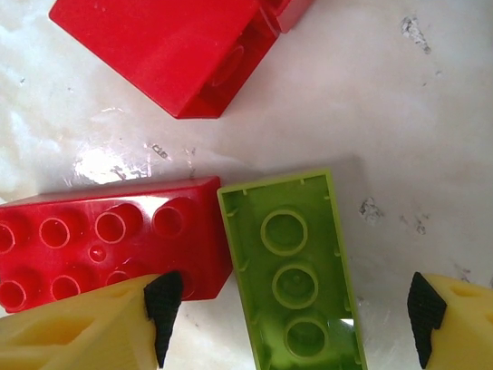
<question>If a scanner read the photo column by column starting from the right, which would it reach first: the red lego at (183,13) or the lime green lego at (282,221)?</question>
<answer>The lime green lego.</answer>
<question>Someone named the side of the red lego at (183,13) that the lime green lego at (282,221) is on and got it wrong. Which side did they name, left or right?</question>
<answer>Left.</answer>
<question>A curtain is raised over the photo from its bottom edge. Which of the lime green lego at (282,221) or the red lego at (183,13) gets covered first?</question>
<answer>The lime green lego.</answer>
